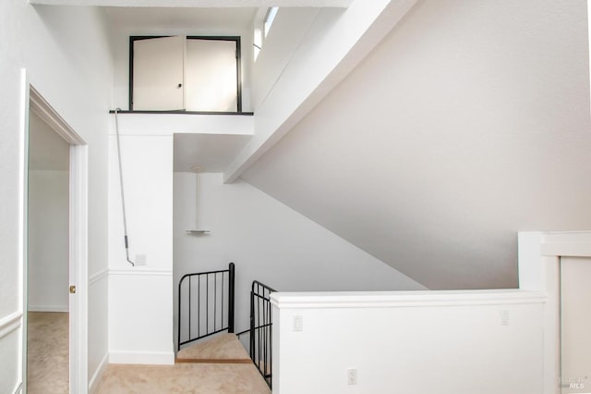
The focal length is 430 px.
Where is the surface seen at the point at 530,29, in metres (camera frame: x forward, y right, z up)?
(1.49, 0.81, 0.58)

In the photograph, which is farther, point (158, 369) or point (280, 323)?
point (158, 369)

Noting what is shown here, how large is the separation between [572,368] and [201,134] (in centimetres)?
360

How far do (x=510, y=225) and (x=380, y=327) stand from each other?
110 centimetres

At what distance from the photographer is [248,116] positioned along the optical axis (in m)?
4.31

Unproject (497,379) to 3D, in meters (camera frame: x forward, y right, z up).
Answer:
(2.90, 1.36, -1.23)

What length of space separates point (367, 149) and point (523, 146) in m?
1.15

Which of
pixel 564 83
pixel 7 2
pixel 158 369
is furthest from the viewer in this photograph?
pixel 158 369

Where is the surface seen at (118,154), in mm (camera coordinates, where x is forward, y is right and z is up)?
(4223, -1736, 412)

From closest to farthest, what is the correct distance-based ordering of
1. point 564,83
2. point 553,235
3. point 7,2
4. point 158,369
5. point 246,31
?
1. point 564,83
2. point 7,2
3. point 553,235
4. point 158,369
5. point 246,31

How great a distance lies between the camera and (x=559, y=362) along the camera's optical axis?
2.87 meters

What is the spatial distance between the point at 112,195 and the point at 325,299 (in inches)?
98.7

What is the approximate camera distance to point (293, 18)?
9.96 ft

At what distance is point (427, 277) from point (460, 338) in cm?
206

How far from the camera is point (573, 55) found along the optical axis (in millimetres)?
1476

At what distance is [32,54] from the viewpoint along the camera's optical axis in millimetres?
2211

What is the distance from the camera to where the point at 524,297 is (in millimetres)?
2891

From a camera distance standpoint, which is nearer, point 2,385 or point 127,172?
point 2,385

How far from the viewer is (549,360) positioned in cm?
289

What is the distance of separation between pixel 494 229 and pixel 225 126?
8.62 ft

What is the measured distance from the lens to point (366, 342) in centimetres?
286

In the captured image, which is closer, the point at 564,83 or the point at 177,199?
the point at 564,83

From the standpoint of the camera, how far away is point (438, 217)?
131 inches
